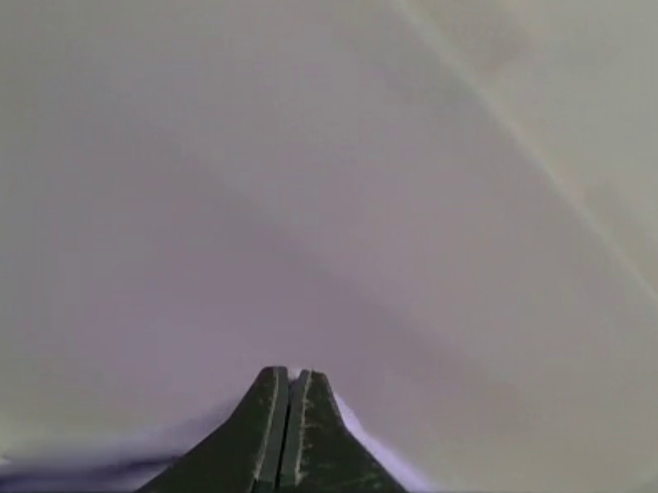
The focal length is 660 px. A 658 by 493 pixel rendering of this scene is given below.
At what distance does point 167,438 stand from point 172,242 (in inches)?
9.80

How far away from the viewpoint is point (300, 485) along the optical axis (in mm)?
78

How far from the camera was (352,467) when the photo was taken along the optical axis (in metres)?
0.086

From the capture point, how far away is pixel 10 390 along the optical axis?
1.867ft

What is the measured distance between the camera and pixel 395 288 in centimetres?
56.1

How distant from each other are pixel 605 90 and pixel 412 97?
0.143 metres

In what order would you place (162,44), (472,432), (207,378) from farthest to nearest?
(472,432), (207,378), (162,44)

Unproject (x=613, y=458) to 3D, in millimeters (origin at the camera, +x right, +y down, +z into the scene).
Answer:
(378, 281, 846)

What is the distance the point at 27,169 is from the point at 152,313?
0.156 metres

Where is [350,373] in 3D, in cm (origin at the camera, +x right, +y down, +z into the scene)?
(2.1, 12.4, 62.8)

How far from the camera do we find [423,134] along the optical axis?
467 millimetres

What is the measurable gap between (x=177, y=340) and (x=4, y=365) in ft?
0.493

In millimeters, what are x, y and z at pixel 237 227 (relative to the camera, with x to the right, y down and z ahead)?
(-68, -14, 492)

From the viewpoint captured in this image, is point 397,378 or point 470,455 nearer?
point 397,378

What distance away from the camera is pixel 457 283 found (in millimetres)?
572

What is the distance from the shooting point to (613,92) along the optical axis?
47.9 cm

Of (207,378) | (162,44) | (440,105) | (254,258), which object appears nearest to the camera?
(162,44)

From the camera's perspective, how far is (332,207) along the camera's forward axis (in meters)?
0.494

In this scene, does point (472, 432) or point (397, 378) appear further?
point (472, 432)

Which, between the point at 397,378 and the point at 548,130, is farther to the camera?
the point at 397,378

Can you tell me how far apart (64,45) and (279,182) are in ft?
0.530

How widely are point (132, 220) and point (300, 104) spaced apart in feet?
0.488

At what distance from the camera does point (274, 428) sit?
0.336 feet
